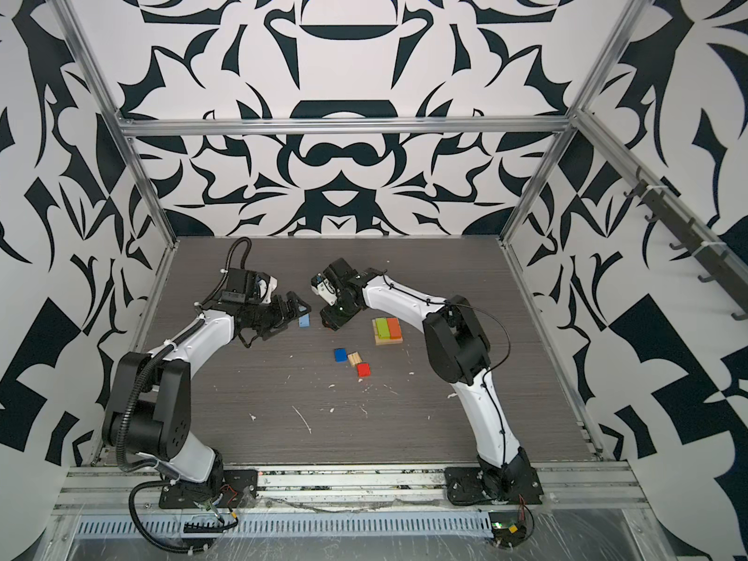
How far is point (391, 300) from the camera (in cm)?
68.9
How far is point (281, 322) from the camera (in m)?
0.80
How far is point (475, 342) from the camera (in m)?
0.61
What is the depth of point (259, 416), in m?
0.85
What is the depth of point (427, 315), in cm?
60.9
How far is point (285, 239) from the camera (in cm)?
125.7
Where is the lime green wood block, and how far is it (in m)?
(381, 323), 0.992 m
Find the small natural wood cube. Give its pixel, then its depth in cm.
(355, 358), 93.5 cm
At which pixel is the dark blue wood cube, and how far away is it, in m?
(341, 355), 0.943 m
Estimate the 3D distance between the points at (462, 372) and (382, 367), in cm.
36.3
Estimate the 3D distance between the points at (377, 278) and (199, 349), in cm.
38.2
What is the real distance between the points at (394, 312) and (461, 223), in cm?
69.8
